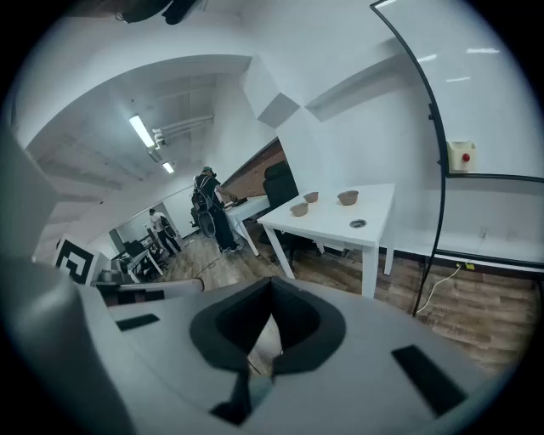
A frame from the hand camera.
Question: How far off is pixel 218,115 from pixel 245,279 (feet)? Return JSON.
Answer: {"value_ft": 9.7}

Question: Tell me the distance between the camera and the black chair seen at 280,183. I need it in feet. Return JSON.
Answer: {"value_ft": 5.2}

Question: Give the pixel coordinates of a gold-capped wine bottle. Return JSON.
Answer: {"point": null}

